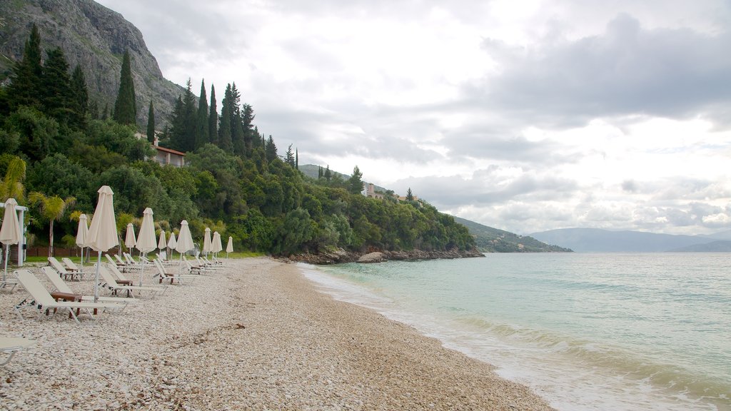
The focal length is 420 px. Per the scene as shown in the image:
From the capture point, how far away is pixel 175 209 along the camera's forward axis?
43.3 m

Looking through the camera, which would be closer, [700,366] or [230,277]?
[700,366]

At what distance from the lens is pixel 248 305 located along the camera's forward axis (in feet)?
45.4

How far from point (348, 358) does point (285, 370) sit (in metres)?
1.76

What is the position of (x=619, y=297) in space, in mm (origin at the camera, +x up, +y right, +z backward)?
(-5653, 15561, -25797)

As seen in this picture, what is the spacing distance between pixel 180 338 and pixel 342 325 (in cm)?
497

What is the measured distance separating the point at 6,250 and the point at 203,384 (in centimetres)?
1333

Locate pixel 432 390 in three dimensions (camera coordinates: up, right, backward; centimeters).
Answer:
(-303, 109, -689)

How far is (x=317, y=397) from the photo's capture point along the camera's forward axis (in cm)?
588

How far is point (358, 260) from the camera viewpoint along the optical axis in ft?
257

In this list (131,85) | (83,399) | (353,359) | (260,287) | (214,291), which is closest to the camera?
(83,399)

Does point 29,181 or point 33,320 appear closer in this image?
point 33,320

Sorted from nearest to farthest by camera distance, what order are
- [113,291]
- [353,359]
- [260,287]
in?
1. [353,359]
2. [113,291]
3. [260,287]

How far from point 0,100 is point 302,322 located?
4361 centimetres

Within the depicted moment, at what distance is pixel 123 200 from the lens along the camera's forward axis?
1444 inches

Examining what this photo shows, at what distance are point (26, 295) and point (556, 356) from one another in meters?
14.3

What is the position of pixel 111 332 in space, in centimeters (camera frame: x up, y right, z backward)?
(-230, -462, -766)

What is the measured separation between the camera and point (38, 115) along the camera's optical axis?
37906 millimetres

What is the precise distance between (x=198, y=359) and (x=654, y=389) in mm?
8816

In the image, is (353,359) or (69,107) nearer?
(353,359)

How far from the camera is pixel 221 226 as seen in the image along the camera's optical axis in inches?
1955

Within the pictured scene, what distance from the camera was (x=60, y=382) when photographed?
195 inches

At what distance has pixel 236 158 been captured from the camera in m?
62.7
